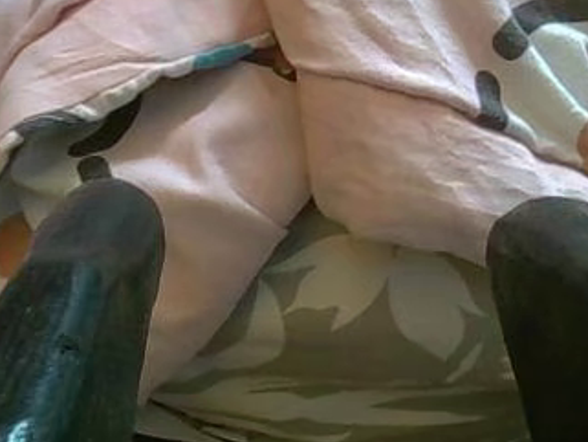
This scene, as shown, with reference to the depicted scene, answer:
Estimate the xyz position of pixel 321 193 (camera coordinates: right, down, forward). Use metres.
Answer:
(0.008, -0.009, 0.241)

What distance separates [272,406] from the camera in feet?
1.117

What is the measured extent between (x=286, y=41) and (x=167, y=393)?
0.569ft

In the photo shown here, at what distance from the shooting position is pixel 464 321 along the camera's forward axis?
10.68 inches

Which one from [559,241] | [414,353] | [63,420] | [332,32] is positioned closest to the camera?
[63,420]

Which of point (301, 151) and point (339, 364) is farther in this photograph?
point (339, 364)

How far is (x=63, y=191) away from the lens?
0.239 m

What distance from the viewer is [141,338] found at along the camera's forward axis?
0.088 m

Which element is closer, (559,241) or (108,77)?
(559,241)

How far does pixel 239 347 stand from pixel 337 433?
0.102m

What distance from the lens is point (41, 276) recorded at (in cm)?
7.0

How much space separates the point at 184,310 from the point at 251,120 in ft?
0.225

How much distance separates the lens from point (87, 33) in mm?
245

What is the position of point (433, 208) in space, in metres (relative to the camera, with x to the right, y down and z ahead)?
(0.043, -0.004, 0.232)

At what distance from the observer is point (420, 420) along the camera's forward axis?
0.352 metres

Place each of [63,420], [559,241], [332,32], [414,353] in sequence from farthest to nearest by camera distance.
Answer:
[414,353]
[332,32]
[559,241]
[63,420]

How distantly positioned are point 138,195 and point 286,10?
15.2cm

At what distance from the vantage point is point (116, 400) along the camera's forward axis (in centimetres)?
7.4

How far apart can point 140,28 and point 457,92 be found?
10.6cm

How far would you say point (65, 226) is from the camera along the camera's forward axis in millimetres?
84

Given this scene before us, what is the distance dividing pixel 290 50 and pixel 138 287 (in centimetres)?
16.3

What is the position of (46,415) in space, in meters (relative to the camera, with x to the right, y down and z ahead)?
(-0.019, 0.015, 0.057)

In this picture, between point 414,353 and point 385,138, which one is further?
point 414,353
